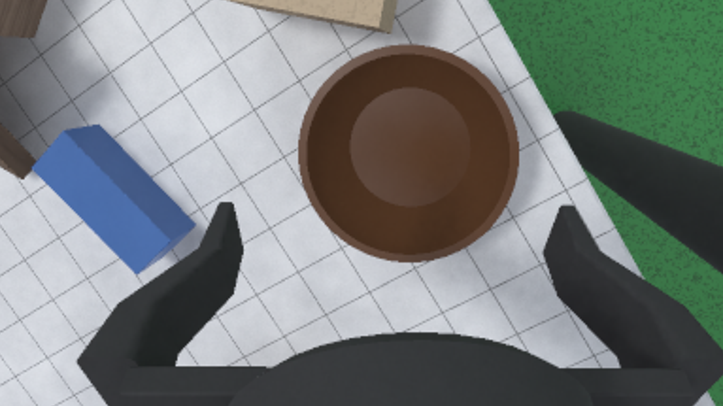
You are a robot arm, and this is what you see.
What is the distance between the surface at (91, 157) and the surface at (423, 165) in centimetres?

17.9

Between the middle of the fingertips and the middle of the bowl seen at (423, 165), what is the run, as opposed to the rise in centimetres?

0.5

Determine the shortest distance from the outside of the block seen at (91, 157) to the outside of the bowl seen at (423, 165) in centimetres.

8.4

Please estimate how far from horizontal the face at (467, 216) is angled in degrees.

62

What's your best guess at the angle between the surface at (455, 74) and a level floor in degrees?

62

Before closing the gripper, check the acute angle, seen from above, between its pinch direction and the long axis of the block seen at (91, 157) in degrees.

46

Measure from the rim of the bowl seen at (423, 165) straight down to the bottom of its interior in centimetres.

2.9

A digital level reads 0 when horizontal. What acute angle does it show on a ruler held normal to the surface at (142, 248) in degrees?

89

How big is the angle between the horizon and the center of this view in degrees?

72

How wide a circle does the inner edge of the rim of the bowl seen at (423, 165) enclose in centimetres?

9.7

